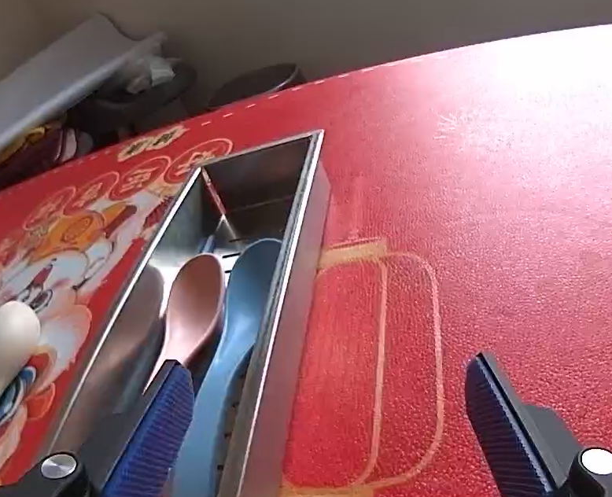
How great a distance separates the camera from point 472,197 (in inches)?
10.38

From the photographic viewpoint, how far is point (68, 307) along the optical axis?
0.323 metres

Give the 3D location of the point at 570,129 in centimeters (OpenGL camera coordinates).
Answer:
(17.7, 8.0, -28.6)

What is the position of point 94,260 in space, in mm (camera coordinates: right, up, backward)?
(-171, -10, -367)

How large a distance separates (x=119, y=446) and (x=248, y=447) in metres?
0.063

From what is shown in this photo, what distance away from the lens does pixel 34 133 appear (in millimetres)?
857

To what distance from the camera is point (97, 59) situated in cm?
112.7

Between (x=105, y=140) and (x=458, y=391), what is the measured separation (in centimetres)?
109.0

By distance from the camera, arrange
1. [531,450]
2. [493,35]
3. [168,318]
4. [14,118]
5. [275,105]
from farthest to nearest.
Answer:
[493,35]
[14,118]
[275,105]
[168,318]
[531,450]

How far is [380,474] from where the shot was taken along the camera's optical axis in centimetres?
15.6

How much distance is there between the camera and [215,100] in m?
1.140

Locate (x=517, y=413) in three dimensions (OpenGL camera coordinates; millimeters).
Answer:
(41, -32, -85)

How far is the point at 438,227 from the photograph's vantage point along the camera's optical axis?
0.254 meters

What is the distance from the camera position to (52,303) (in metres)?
0.338

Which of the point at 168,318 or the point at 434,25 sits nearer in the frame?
the point at 168,318

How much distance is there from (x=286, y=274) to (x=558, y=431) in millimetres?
136

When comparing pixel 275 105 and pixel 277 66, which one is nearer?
pixel 275 105

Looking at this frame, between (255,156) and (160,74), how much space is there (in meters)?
0.851

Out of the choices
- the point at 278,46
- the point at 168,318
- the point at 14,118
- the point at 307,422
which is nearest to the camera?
the point at 307,422

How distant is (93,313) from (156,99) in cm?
86.5

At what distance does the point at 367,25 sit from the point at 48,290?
1.032 m

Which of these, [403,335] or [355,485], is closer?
[355,485]

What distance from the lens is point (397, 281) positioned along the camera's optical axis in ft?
0.764
